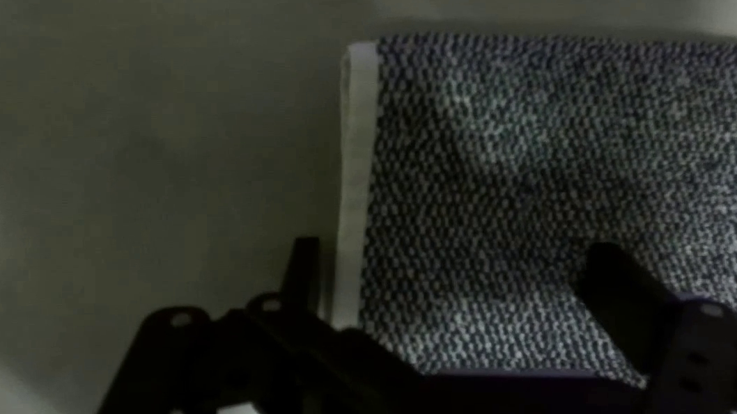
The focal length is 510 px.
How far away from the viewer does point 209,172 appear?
0.15 meters

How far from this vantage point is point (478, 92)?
0.16 m

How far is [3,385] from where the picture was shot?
150mm

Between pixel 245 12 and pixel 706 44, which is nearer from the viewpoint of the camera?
pixel 245 12

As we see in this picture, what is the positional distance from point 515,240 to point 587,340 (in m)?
0.04

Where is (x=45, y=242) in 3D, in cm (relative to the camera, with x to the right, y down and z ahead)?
(-9.3, 1.0, 14.8)

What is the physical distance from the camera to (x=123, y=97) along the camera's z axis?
147 mm

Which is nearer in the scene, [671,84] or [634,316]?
[634,316]

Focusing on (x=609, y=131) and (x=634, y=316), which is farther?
(x=609, y=131)

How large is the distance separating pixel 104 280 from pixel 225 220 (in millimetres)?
39

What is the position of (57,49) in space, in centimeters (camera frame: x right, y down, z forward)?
(-8.7, -4.4, 14.3)

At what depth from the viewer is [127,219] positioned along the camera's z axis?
0.15m

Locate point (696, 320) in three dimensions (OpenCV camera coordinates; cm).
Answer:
(7.2, 2.5, 11.3)

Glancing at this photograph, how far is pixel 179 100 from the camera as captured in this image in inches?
5.88

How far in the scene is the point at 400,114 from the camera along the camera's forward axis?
0.15m

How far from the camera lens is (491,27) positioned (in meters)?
0.16

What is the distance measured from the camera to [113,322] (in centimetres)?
15.3

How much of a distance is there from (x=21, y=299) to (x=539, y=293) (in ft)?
0.52

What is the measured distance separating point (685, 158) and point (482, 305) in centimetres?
8.4

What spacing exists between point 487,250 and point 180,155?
99 millimetres

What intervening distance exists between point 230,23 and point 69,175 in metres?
0.06
